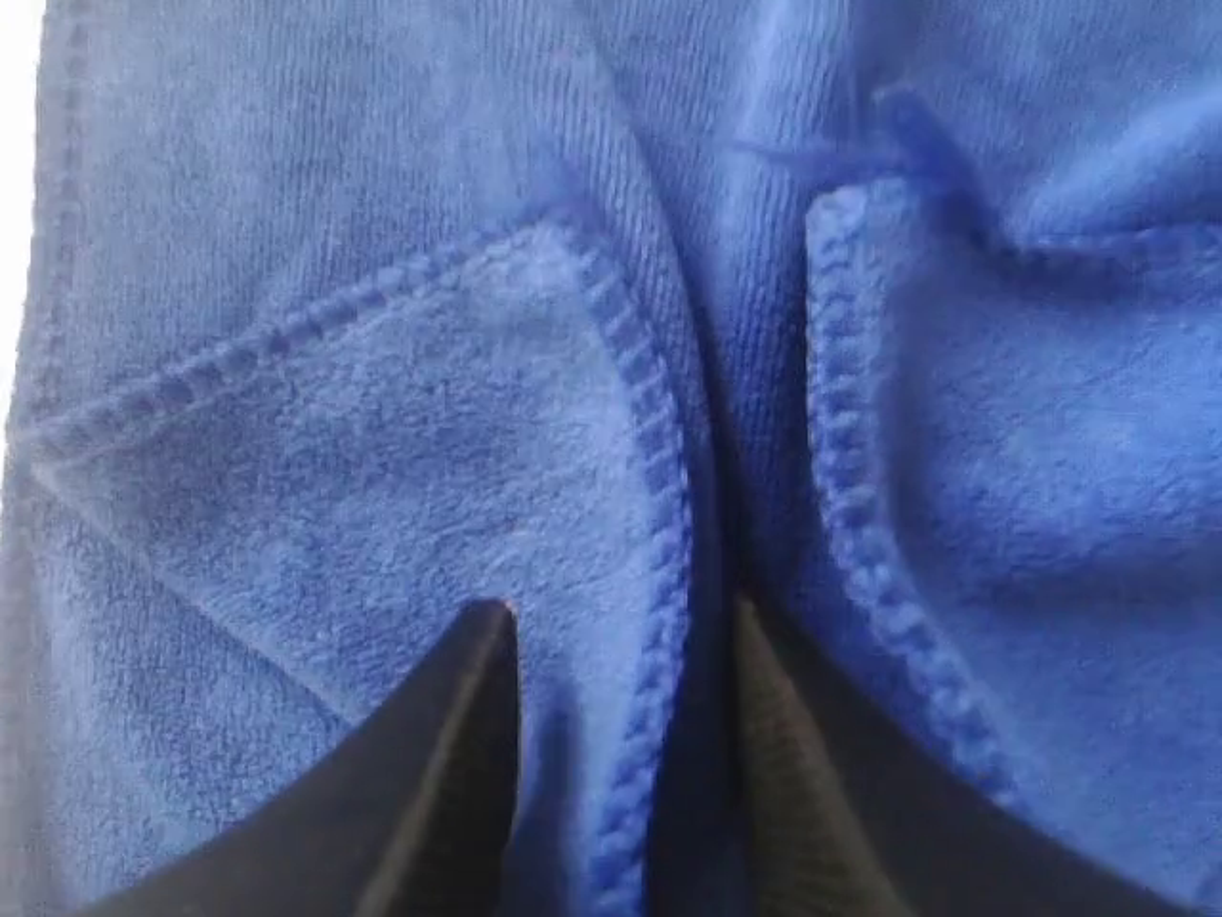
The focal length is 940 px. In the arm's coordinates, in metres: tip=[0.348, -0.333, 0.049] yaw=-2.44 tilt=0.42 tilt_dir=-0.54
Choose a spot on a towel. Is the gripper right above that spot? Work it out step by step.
Towel: at (384, 440)
Going straight down, the gripper lands at: (621, 667)
Gap right in the picture ≈ -0.030 m
Gap up in the picture ≈ 0.029 m
Picture right, in the arm's axes = (cos(yaw), sin(yaw)) = (cos(-2.44), sin(-2.44)) = (-0.764, -0.645)
Picture up, in the arm's axes = (-sin(yaw), cos(yaw)) = (0.645, -0.764)
Move = gap right * picture right + gap up * picture up = -0.030 * (-0.764, -0.645) + 0.029 * (0.645, -0.764) = (0.042, -0.003) m
Goal = tip + move = (0.348, -0.333) + (0.042, -0.003) = (0.390, -0.336) m
Distance to move = sqrt(0.042^2 + (-0.003)^2) = 0.042 m
Lined up (within 0.02 m)? 0.042 >= 0.02, so no
